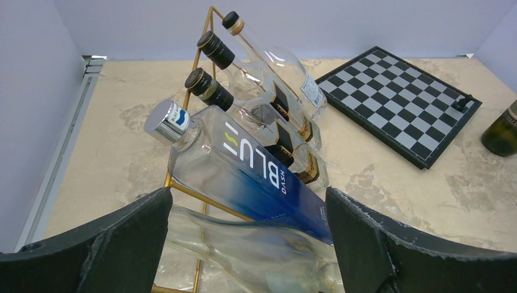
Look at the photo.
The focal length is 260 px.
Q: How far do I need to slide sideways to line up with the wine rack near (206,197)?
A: left by 4.6 centimeters
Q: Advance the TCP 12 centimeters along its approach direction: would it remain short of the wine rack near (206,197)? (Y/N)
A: N
